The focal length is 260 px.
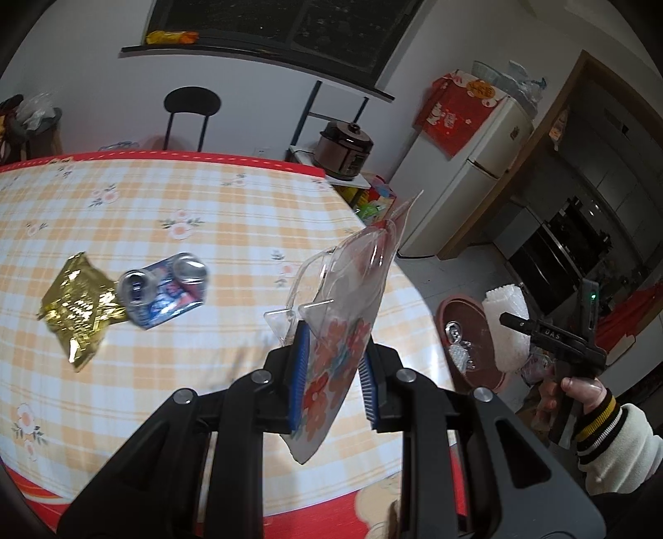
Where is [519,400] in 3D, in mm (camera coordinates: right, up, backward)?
(1435, -1030, -1340)

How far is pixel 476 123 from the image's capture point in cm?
114.0

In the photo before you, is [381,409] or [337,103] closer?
[381,409]

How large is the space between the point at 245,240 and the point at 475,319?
1.878ft

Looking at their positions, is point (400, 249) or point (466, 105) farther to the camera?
point (400, 249)

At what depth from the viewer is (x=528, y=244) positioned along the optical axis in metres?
2.426

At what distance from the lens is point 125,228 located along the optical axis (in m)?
0.290

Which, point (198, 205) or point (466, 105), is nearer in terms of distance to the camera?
point (198, 205)

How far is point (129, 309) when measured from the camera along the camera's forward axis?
21.0 centimetres

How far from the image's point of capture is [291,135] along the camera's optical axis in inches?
53.30

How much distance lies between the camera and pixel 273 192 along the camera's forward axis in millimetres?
480

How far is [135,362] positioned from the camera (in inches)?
7.80

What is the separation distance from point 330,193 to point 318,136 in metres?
1.088

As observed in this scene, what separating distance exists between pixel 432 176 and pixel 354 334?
5.385 feet

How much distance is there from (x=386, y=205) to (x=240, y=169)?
132.7 cm

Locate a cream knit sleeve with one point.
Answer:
[622,447]

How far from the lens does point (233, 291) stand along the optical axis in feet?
1.022

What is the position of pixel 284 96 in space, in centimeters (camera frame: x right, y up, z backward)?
(-25.3, 90.0, -112.7)
